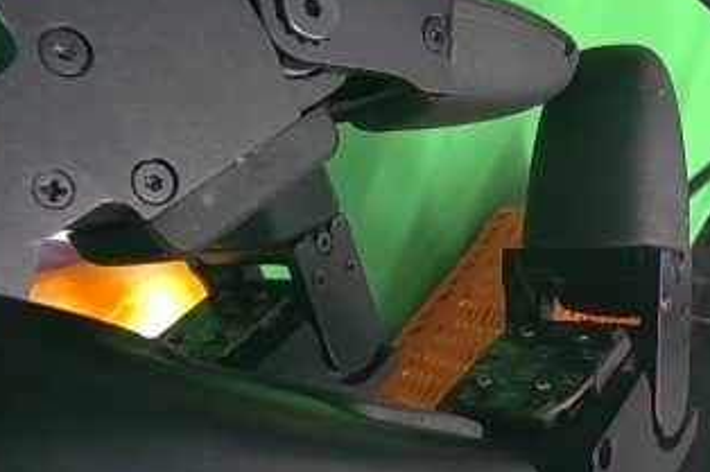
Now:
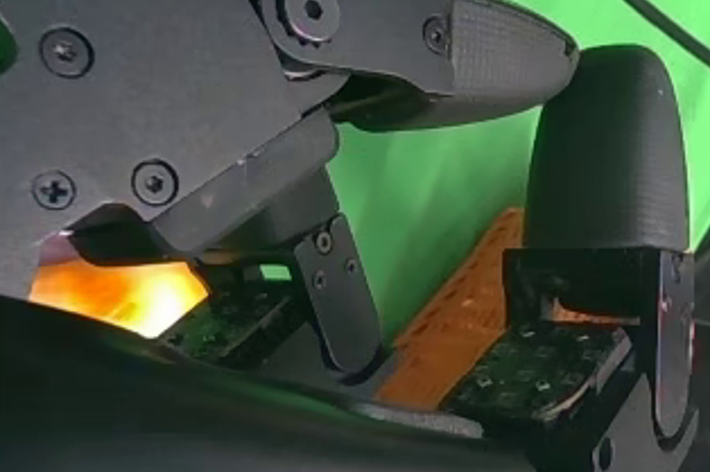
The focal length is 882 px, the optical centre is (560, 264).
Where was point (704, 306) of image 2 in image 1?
[701, 303]
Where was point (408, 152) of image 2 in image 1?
[407, 151]
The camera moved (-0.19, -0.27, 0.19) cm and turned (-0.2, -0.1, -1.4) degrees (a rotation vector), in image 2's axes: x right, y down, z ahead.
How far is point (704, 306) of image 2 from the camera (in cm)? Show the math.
Match in image 1: (701, 303)
Lens distortion: small
Without the rotation = (701, 303) rotated by (0.2, 0.1, 1.4) degrees = (702, 303)
Shift in y = 303 - 306 = -3 px, too small to triangulate
Estimated depth ≈ 118.4 cm
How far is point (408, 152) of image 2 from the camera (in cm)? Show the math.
Match in image 1: (407, 151)
Lens distortion: small
Without the rotation = (407, 151) rotated by (0.2, 0.1, 1.4) degrees = (411, 144)
Shift in y = 144 - 152 = -8 px, too small to triangulate
Estimated depth ≈ 37.7 cm
